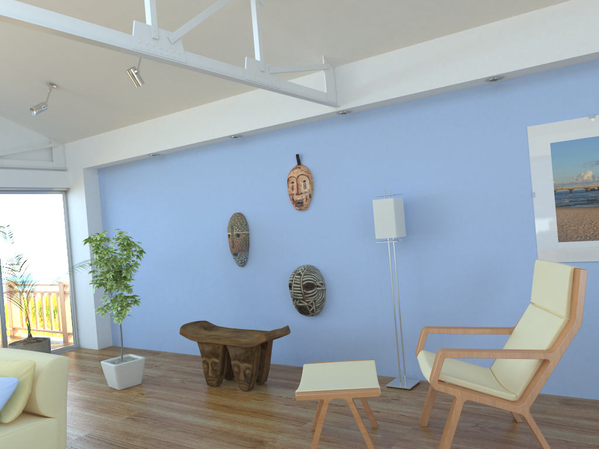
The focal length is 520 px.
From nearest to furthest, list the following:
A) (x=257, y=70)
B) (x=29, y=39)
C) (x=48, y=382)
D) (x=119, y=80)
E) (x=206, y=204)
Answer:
1. (x=48, y=382)
2. (x=257, y=70)
3. (x=29, y=39)
4. (x=119, y=80)
5. (x=206, y=204)

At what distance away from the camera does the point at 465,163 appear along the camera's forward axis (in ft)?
12.5

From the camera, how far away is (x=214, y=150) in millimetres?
5269

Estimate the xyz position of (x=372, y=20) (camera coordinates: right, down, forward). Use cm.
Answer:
(51, -142, 360)

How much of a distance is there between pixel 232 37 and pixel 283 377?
2.84 metres

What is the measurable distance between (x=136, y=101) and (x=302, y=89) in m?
2.17

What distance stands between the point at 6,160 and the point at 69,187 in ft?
2.58

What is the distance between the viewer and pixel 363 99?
4.05m

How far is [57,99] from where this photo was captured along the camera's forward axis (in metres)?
5.35

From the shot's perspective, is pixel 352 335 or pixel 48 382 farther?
pixel 352 335

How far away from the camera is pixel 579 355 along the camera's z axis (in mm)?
3448

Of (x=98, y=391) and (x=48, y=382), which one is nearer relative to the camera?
(x=48, y=382)

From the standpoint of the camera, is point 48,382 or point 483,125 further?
point 483,125

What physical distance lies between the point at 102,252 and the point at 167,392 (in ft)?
4.24

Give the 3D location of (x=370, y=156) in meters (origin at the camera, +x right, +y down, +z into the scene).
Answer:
(0.58, -0.56, 4.26)

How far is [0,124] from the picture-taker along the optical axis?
19.4ft

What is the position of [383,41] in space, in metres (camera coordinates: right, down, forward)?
(0.62, -1.34, 3.81)

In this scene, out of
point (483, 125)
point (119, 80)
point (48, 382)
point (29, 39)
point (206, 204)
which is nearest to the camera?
point (48, 382)

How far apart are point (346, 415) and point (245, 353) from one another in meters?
1.05

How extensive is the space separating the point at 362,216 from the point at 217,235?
169 cm

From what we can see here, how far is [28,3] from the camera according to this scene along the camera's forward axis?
12.9 feet

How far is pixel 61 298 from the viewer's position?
20.9ft

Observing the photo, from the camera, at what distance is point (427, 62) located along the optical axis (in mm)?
3740
